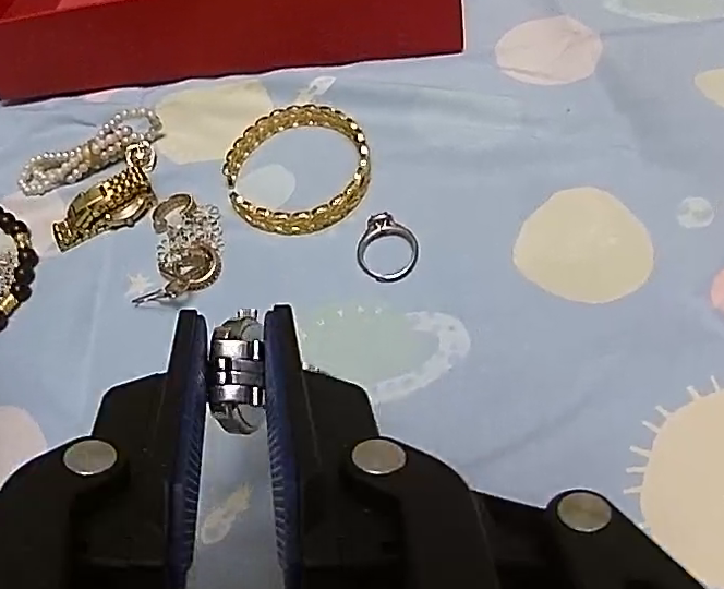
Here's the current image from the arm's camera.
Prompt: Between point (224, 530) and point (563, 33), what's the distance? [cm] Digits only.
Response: 23.7

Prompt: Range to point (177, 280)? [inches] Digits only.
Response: 8.9

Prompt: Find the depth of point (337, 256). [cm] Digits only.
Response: 22.6

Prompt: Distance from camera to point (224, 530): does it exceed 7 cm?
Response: Yes.

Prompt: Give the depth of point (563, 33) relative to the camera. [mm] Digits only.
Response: 271

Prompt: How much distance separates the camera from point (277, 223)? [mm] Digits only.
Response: 233

